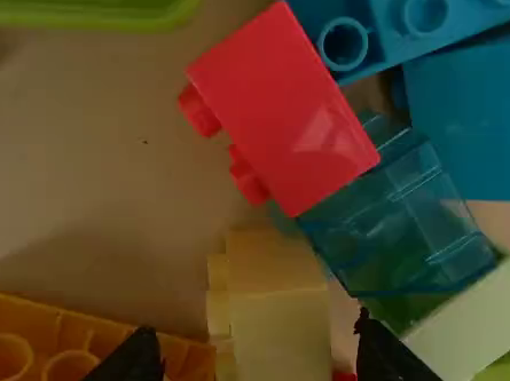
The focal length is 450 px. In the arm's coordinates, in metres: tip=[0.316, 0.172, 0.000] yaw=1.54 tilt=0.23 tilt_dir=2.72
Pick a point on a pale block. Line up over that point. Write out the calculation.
Pale block: at (283, 364)
Going straight down, the gripper lands at: (259, 347)
Offset right in the picture ≈ 0.004 m
Offset up in the picture ≈ 0.000 m
Picture right, in the arm's axes = (cos(yaw), sin(yaw)) = (cos(1.54), sin(1.54)) = (0.031, 1.000)
Picture up, in the arm's axes = (-sin(yaw), cos(yaw)) = (-1.000, 0.031)
Move = offset right × picture right + offset up × picture up = 0.004 × (0.031, 1.000) + 0.000 × (-1.000, 0.031) = (0.000, 0.004) m
Goal = tip + move = (0.316, 0.172) + (0.000, 0.004) = (0.316, 0.176) m
Length of the move = √(0.000² + 0.004²) = 0.004 m
Lined up before moving (within 0.02 m)? 0.004 < 0.02, so yes
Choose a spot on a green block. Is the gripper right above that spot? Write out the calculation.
Green block: at (477, 323)
Going straight down, the gripper lands at: (259, 347)
Offset right in the picture ≈ 0.044 m
Offset up in the picture ≈ 0.007 m
Picture right, in the arm's axes = (cos(yaw), sin(yaw)) = (cos(1.54), sin(1.54)) = (0.031, 1.000)
Picture up, in the arm's axes = (-sin(yaw), cos(yaw)) = (-1.000, 0.031)
Move = offset right × picture right + offset up × picture up = 0.044 × (0.031, 1.000) + 0.007 × (-1.000, 0.031) = (-0.006, 0.044) m
Goal = tip + move = (0.316, 0.172) + (-0.006, 0.044) = (0.310, 0.216) m
Length of the move = √((-0.006)² + 0.044²) = 0.044 m
Lined up (within 0.02 m)? 0.044 ≥ 0.02, so no
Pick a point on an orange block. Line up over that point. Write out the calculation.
Orange block: at (31, 340)
Going straight down, the gripper lands at: (259, 347)
Offset right in the picture ≈ -0.055 m
Offset up in the picture ≈ -0.007 m
Picture right, in the arm's axes = (cos(yaw), sin(yaw)) = (cos(1.54), sin(1.54)) = (0.031, 1.000)
Picture up, in the arm's axes = (-sin(yaw), cos(yaw)) = (-1.000, 0.031)
Move = offset right × picture right + offset up × picture up = -0.055 × (0.031, 1.000) + (-0.007) × (-1.000, 0.031) = (0.005, -0.055) m
Goal = tip + move = (0.316, 0.172) + (0.005, -0.055) = (0.321, 0.117) m
Length of the move = √(0.005² + (-0.055)²) = 0.055 m
Lined up before moving (within 0.02 m)? 0.055 ≥ 0.02, so no
